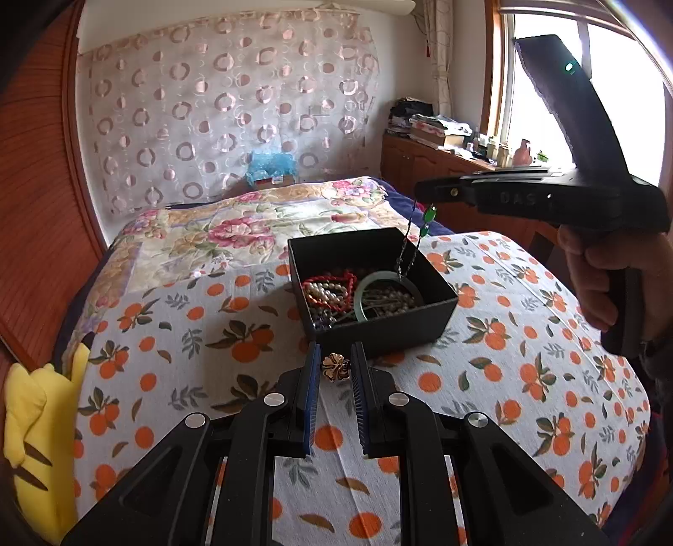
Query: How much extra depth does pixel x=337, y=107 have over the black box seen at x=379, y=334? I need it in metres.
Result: About 1.468 meters.
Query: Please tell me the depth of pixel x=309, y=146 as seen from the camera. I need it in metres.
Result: 1.818 meters or so.
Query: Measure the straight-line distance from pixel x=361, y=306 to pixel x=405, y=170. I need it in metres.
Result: Just about 1.949 meters.
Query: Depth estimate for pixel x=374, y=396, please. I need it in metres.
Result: That's 0.083 meters.
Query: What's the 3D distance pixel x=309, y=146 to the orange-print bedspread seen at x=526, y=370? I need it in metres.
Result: About 2.040 meters.
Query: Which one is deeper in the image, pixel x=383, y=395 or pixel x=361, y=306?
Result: Pixel x=361, y=306 sits farther back.
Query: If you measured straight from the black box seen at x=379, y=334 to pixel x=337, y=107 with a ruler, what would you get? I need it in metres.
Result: approx 2.044 meters
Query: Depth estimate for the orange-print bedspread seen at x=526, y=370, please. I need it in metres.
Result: Maybe 0.205 meters.
